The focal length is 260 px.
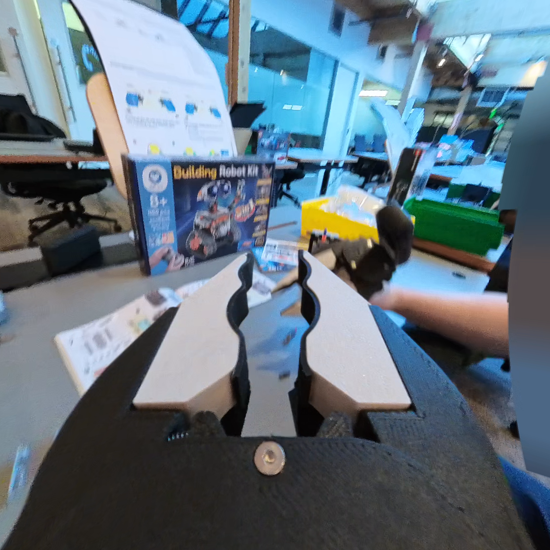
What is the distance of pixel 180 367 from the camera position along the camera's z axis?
7.2 centimetres

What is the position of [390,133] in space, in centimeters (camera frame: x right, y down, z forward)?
(60.6, -74.1, 135.5)

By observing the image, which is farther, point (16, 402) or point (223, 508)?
point (16, 402)

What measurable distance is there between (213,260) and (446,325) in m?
0.485

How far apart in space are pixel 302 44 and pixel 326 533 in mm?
6647

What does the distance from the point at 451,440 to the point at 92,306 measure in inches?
20.47

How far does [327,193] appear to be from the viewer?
490.0 centimetres

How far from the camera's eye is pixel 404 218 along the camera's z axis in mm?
269

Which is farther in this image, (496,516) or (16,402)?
(16,402)

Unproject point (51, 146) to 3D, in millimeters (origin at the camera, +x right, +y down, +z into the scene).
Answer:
(-1311, -756, 1542)

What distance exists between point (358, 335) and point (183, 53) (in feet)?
2.556

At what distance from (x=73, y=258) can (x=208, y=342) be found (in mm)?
603

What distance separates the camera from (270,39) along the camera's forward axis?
4504 millimetres

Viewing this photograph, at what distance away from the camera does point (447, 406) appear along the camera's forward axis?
0.202ft

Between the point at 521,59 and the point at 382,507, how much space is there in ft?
26.275

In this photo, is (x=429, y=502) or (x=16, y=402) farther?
(x=16, y=402)

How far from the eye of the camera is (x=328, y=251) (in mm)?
360

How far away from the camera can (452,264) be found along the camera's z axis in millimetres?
763

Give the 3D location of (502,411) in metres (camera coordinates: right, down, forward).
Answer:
(1.061, 0.634, 1.184)

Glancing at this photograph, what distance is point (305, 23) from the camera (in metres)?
4.770

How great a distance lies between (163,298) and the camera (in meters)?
0.449
